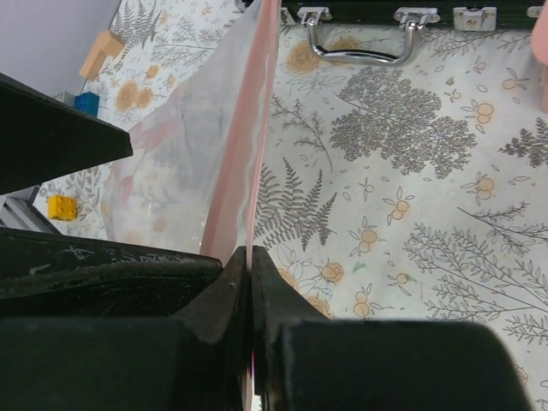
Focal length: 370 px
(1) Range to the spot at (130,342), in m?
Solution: roughly 0.032 metres
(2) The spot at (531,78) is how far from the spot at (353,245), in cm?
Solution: roughly 18.3 centimetres
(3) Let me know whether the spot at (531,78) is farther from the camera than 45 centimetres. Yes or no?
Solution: no
